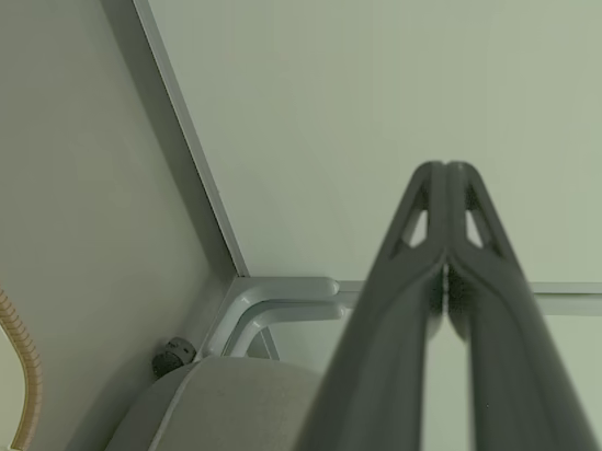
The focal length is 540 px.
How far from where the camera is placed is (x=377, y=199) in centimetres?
81.8

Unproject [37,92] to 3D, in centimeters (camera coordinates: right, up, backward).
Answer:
(-29.5, 15.4, -66.9)

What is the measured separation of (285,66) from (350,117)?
110mm

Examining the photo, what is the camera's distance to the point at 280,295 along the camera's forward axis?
3.316 ft

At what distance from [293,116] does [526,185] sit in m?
0.349

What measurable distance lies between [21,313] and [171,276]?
281 millimetres

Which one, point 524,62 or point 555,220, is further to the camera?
point 555,220

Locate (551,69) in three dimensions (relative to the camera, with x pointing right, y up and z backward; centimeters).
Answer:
(30.8, 19.3, -60.6)

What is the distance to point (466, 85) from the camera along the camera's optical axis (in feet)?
2.151

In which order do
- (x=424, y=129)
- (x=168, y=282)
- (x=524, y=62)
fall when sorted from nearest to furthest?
(x=524, y=62), (x=424, y=129), (x=168, y=282)

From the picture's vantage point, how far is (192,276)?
986 mm

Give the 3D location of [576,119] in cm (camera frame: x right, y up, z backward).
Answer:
(35.8, 13.6, -63.9)

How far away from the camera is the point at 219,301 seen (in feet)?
3.512

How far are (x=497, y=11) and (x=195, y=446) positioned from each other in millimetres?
645

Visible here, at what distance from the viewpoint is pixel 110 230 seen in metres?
0.796

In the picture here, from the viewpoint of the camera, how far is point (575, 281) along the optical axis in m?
0.821

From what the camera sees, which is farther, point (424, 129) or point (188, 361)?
point (188, 361)

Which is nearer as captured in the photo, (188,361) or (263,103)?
(263,103)

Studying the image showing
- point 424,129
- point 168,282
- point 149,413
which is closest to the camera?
point 424,129

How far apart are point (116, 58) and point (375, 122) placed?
368 mm

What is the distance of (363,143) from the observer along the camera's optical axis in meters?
0.758

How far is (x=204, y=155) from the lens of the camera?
33.40 inches

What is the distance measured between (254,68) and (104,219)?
28.1 centimetres
